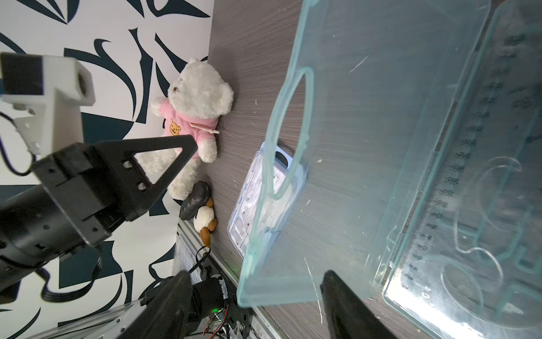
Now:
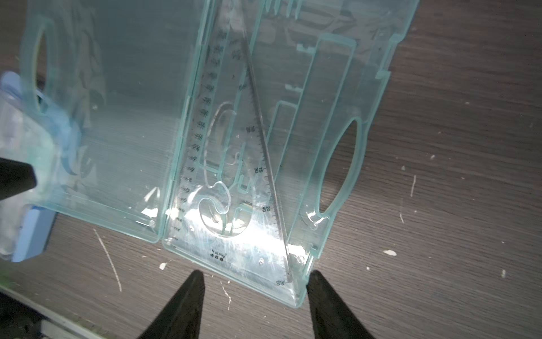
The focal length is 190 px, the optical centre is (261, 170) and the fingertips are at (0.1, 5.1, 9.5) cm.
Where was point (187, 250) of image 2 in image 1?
[417, 315]
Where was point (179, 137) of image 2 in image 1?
[415, 191]
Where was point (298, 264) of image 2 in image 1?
out of view
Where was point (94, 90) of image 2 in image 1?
[321, 147]
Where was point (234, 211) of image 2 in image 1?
[504, 291]
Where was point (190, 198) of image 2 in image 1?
[427, 257]
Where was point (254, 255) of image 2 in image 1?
out of view
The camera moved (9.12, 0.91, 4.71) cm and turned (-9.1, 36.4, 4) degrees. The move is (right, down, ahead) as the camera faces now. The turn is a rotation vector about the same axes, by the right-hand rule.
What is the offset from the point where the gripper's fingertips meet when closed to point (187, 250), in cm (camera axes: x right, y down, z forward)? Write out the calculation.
Match in image 1: (417, 315)
Lens distortion: small
Without the rotation = (417, 315) rotated by (9.1, -36.4, -4) degrees = (271, 242)
Parallax in x = 271 − 187 = 84 px
Pixels from centre = 271 − 261 = 10 px
Depth = (focal length × move right − pixels from centre × move ahead) / parallax = (190 × 9.12 − 10 × 4.71) / 84 = (1732.8 − 47.1) / 84 = 1685.7 / 84 = 20.1 cm
Right of the camera ≈ -7.9 cm
Down from the camera ≈ 7.8 cm
From the fingertips = (right, down, depth) − fingertips = (-7.9, 7.8, 20.1) − (0.1, 5.1, 9.5) = (-8.0, 2.7, 10.6) cm
If I closed now, would that point be between the fingertips? no
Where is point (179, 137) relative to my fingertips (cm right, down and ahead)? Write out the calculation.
Match in image 1: (415, 191)
Lens distortion: small
Without the rotation = (415, 191) rotated by (9.1, -36.4, -4) degrees = (269, 154)
Parallax in x = 269 − 179 = 90 px
Pixels from centre = 269 − 261 = 8 px
Depth = (focal length × move right − pixels from centre × move ahead) / parallax = (190 × 9.12 − 8 × 4.71) / 90 = (1732.8 − 37.68) / 90 = 1695.12 / 90 = 18.8 cm
Right of the camera ≈ -8.1 cm
Down from the camera ≈ -3.1 cm
From the fingertips = (right, down, depth) − fingertips = (-8.1, -3.1, 18.8) − (0.1, 5.1, 9.5) = (-8.2, -8.2, 9.3) cm
If I closed now, would that point be between the fingertips? no
